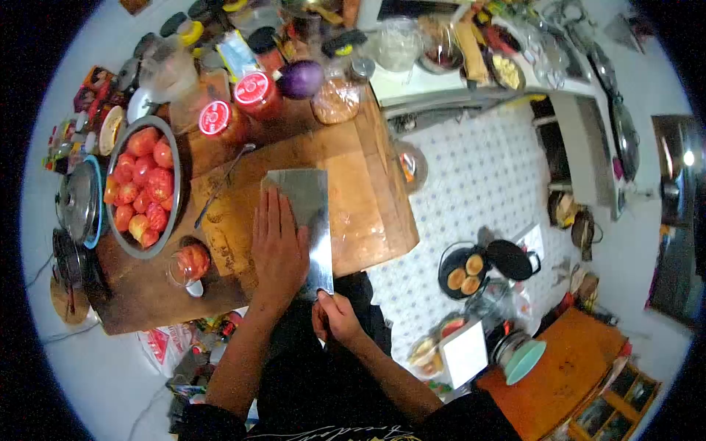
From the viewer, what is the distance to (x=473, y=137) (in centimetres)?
120.0

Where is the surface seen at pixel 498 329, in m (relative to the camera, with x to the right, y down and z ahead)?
(0.874, 0.694, 1.197)

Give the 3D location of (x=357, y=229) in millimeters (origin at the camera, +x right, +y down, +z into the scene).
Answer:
(-19, 8, 469)

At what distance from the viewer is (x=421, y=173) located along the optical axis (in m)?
1.03

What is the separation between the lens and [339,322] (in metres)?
0.35

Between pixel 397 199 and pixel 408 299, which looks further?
pixel 408 299

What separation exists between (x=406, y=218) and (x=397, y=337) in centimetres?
109.5

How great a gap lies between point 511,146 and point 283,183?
1.49 meters

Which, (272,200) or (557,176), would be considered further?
(557,176)

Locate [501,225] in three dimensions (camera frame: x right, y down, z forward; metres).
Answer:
(0.874, 0.003, 1.281)

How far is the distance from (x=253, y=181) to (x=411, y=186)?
0.76 metres

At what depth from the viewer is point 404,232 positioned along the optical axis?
1.678ft

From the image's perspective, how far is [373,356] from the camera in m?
0.36

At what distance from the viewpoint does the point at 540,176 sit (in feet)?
4.21

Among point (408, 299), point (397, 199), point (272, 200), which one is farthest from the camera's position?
point (408, 299)

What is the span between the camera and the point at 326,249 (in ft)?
1.18

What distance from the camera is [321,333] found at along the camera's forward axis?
35.7 cm

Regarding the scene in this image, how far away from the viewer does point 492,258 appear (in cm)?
126.2

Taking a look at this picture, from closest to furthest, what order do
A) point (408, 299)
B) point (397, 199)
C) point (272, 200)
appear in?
1. point (272, 200)
2. point (397, 199)
3. point (408, 299)

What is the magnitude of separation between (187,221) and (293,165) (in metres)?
0.30

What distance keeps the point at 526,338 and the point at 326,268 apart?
1.48 m

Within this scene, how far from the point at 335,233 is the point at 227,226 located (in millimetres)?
242

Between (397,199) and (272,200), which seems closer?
(272,200)
